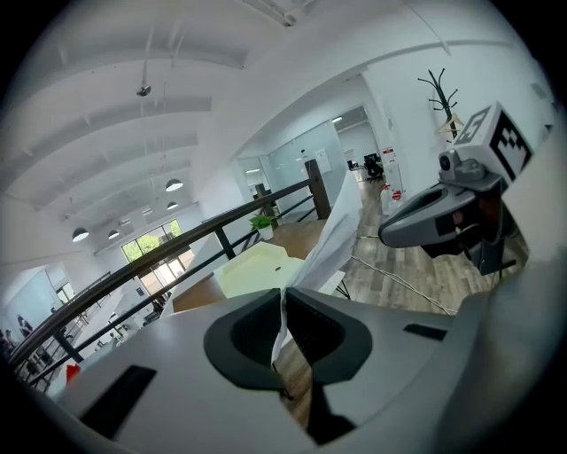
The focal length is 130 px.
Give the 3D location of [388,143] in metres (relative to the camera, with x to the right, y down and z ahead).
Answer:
(2.125, -1.652, 2.041)

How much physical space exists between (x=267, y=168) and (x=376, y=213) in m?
3.710

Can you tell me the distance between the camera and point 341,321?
5.7cm

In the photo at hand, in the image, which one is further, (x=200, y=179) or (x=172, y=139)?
(x=200, y=179)

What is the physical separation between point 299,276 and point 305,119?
13.772ft

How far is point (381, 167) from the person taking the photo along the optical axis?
4.446 metres

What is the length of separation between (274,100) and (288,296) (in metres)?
2.615

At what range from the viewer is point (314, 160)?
1.901 m

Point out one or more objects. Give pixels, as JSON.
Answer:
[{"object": "thin paper", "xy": [330, 242]}]

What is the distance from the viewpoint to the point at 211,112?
258.8 cm

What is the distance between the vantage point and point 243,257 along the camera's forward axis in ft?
2.302

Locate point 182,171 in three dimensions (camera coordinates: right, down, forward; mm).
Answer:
(-3821, -2024, 4177)

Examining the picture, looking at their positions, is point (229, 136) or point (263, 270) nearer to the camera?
point (263, 270)

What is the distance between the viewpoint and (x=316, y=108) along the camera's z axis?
2.713 m

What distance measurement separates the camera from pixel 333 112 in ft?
8.649

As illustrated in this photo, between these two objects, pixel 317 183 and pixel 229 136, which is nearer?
pixel 317 183

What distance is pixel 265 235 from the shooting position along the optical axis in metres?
0.933

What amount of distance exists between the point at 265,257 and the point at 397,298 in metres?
1.076
